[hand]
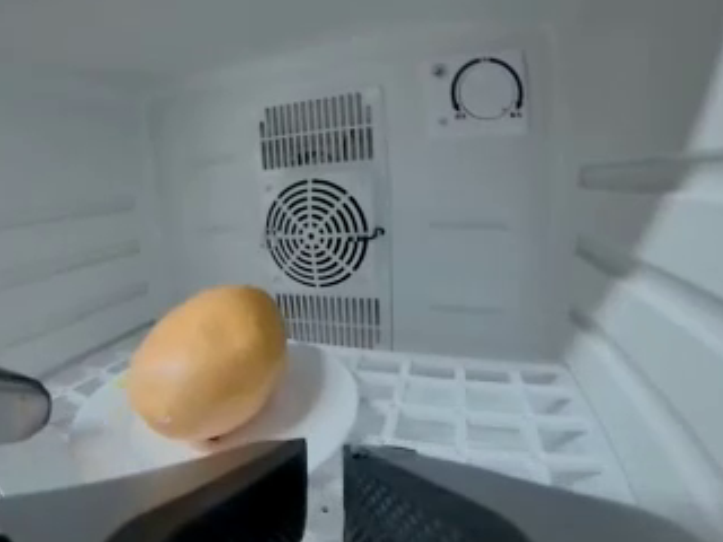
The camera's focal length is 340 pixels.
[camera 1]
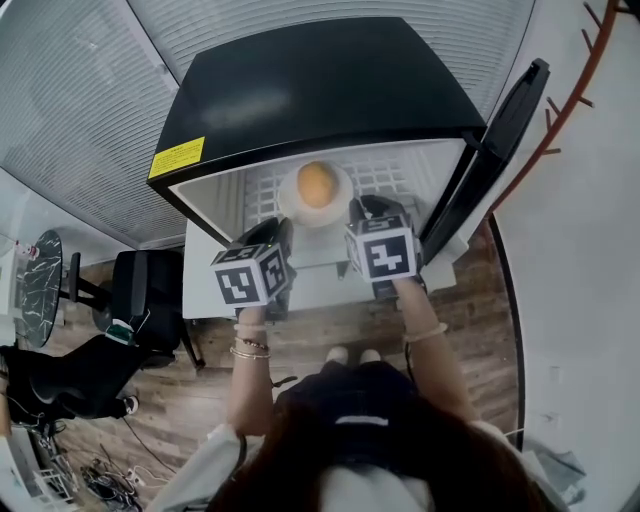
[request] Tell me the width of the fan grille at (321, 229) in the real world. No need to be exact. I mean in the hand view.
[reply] 3 inches
